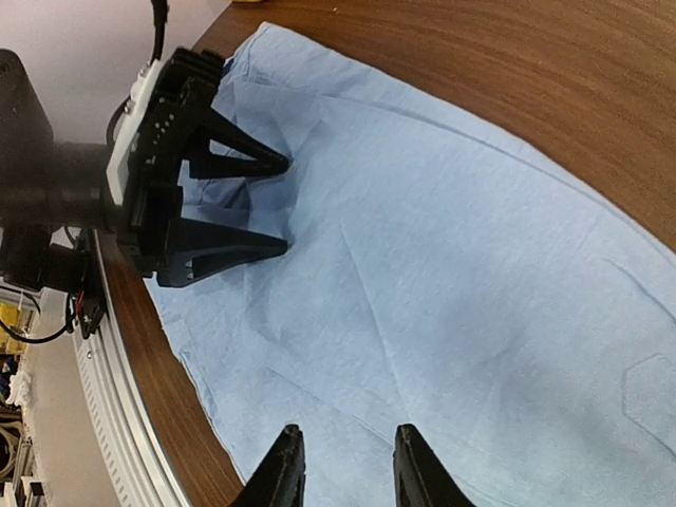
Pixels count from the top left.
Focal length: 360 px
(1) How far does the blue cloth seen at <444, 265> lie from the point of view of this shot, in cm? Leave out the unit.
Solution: 17.1
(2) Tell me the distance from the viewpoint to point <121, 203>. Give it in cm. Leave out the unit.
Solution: 16.9
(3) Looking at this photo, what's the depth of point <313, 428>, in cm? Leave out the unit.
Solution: 18.3
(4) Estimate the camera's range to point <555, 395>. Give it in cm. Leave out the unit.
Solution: 12.9
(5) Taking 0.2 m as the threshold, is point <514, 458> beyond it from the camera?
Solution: no
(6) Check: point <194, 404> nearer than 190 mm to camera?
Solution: no
